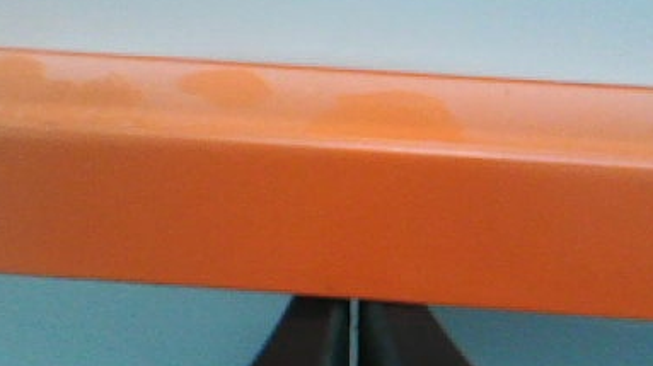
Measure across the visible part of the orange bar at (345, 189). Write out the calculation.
Real span ≈ 2.8 cm
Edges: (339, 295), (352, 72)
Span in pixels = √((352 - 339)² + (295 - 72)²) = 223 px
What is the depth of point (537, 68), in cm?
11.8
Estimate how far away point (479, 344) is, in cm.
14.9
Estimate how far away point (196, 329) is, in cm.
15.7
